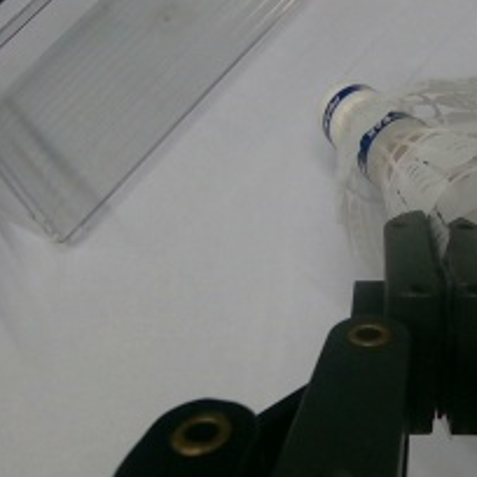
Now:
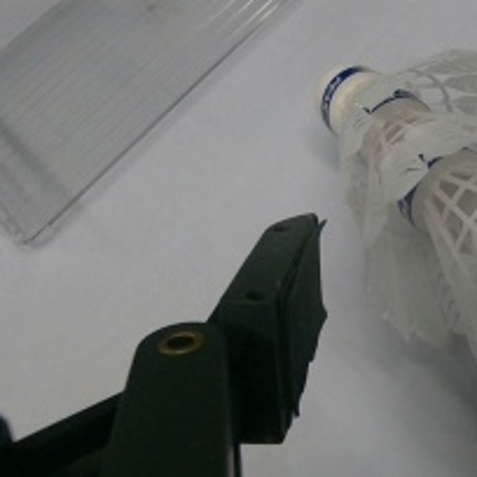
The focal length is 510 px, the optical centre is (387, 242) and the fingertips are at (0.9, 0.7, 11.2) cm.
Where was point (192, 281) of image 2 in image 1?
[209, 275]
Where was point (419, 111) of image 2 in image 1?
[417, 127]
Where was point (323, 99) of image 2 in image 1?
[324, 116]
